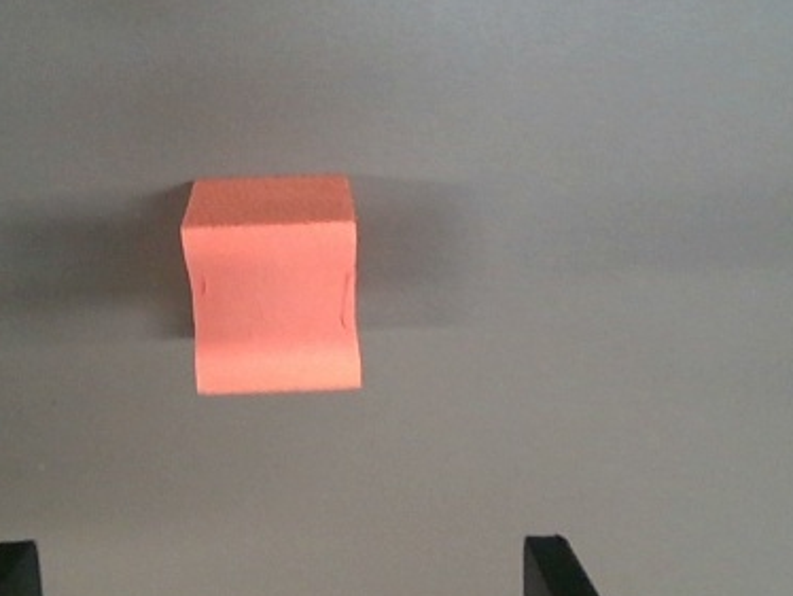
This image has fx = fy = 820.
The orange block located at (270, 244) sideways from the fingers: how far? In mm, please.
left by 11

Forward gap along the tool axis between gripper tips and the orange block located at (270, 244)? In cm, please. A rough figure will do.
12

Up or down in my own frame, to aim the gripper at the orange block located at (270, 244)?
up

